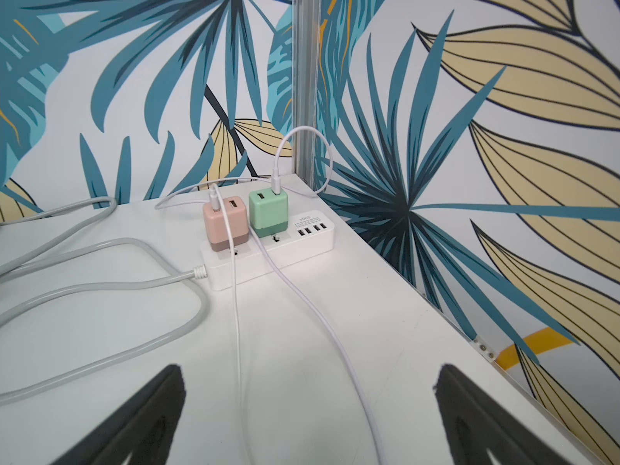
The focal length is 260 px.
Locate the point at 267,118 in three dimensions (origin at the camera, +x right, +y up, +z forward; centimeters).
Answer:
(-8.1, 20.2, 49.4)

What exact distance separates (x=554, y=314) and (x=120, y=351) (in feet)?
1.246

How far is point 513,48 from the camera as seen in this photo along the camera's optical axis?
0.205 metres

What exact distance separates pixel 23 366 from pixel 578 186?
1.489 feet

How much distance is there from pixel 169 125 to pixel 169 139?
21 millimetres

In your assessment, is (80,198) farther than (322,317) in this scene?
Yes

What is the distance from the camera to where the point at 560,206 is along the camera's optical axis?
204 mm

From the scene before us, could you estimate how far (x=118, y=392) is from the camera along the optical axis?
0.203 metres

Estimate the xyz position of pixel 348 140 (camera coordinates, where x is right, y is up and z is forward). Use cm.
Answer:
(6.3, 14.0, 42.6)

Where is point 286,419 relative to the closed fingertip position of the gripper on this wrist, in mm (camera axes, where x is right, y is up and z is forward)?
(-18, -79, 98)

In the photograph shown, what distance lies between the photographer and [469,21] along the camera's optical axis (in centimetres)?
22.7

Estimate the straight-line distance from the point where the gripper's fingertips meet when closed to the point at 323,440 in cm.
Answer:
12.4

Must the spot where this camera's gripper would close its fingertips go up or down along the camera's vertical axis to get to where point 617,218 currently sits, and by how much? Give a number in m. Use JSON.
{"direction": "up", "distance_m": 0.058}

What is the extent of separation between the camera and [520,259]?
0.240 m

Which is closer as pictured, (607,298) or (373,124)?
(607,298)

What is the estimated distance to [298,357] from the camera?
0.232m

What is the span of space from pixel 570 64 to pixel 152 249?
0.431m

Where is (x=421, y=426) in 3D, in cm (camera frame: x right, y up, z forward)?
(8.2, -13.3, 19.4)

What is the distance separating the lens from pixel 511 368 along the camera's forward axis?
27.7 cm

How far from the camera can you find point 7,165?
351 millimetres

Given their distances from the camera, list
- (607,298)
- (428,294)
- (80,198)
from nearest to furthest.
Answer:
1. (607,298)
2. (428,294)
3. (80,198)

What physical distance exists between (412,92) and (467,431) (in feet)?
1.007

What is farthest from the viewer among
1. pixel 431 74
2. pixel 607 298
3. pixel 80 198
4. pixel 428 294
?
pixel 80 198

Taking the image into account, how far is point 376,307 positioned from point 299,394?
0.115 metres

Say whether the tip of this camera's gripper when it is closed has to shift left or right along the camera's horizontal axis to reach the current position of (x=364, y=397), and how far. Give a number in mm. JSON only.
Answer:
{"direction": "right", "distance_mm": 42}

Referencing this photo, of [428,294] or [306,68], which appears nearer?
[428,294]

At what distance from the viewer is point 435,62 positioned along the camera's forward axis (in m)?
0.265
